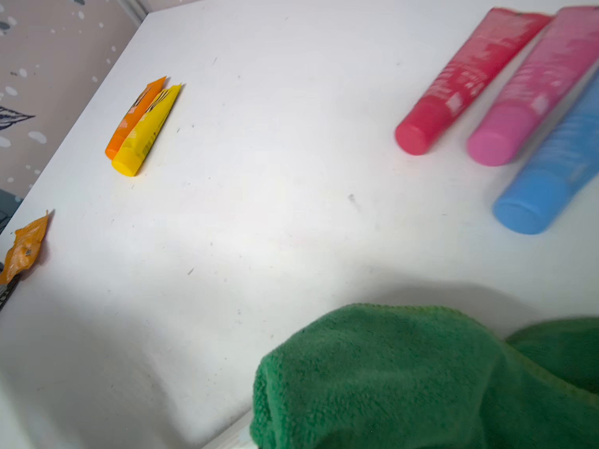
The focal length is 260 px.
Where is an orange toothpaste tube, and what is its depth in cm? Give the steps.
Pixel: (147, 95)
Edges: (106, 154), (159, 79)
Apparent size = √((159 - 106)² + (154 - 79)²) = 92 px
Real size ≈ 13.3 cm
Distance = focal length × real size / apparent size = 260 × 13.3 / 92 = 37.6 cm
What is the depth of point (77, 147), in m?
0.444
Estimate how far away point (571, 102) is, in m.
0.174
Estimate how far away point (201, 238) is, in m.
0.256
